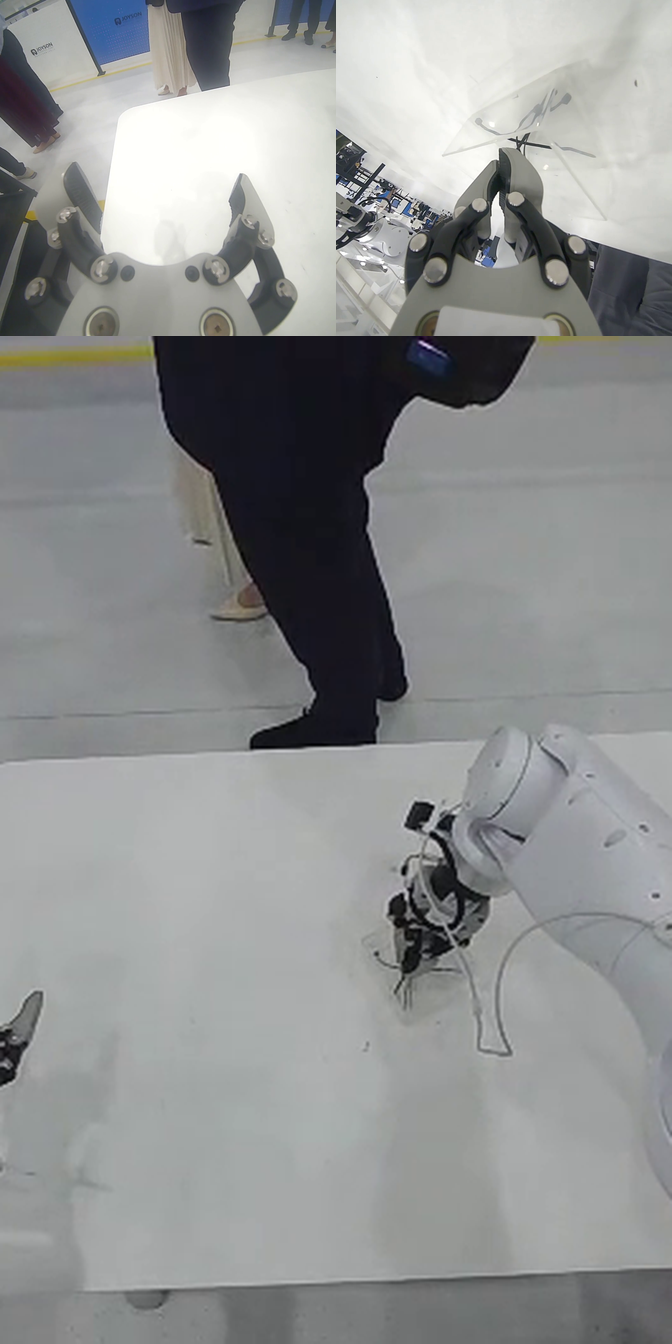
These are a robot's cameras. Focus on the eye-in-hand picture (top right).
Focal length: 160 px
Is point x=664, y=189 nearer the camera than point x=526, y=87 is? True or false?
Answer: False.
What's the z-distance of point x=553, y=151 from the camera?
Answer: Approx. 13.2 cm.
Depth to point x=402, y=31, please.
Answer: Approx. 8.7 cm.
